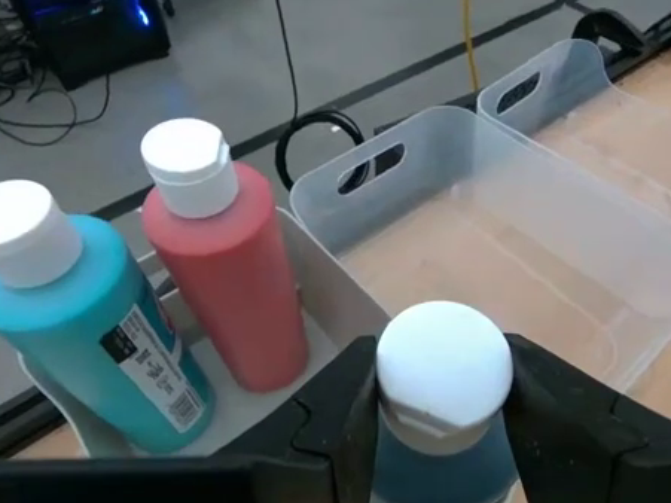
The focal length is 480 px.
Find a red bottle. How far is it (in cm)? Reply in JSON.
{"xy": [209, 218], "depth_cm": 17.3}
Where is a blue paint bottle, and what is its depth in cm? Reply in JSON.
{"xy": [63, 296], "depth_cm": 15.4}
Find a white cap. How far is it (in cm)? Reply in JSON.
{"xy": [17, 232], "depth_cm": 13.8}
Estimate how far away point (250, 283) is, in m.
0.194
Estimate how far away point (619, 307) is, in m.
0.319
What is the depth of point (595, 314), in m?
0.317
